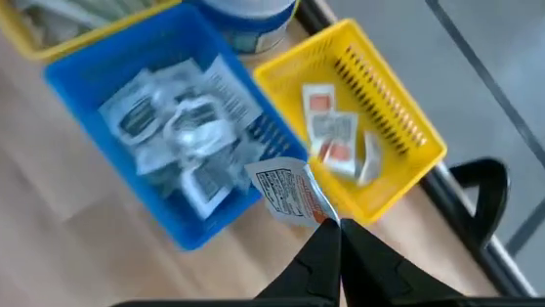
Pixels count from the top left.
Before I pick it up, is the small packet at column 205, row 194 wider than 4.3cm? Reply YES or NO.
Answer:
NO
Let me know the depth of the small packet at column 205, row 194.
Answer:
24.0cm
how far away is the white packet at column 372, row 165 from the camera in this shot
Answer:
30.8cm
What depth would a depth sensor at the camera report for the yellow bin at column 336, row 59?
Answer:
31.6cm
